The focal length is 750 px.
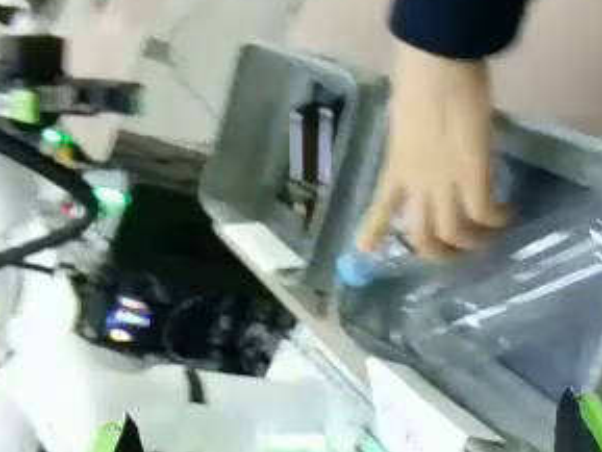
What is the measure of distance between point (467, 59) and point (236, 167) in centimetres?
52.0

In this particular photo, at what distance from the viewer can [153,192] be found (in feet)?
6.356

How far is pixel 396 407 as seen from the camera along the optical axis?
59.5 centimetres

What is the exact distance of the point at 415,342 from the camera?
662 millimetres

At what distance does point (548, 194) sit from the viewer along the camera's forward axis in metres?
0.591

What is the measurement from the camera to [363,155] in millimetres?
704

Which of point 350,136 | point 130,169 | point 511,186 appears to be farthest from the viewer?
point 130,169

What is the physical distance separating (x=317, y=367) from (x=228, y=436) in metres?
0.163

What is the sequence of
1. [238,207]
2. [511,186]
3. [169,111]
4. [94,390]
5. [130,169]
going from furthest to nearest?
[169,111], [130,169], [238,207], [94,390], [511,186]

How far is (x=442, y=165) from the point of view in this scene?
493 mm

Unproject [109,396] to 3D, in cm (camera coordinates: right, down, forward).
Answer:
(-23.1, 20.3, 87.8)

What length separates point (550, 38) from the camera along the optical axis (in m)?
0.633

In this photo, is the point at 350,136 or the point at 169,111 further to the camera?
the point at 169,111

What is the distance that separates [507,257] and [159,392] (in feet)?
1.634

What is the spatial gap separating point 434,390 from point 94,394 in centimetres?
46.0

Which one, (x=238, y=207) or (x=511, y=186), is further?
(x=238, y=207)

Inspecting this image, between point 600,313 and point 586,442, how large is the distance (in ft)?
1.431

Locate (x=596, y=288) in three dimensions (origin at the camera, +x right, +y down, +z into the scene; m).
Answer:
(0.217, 0.045, 0.529)

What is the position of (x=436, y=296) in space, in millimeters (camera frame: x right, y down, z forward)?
(119, 62, 662)

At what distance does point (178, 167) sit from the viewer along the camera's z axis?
220.6 cm

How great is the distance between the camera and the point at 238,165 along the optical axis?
95.2 cm

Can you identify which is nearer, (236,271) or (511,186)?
(511,186)

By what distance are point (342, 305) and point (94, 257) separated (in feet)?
4.908
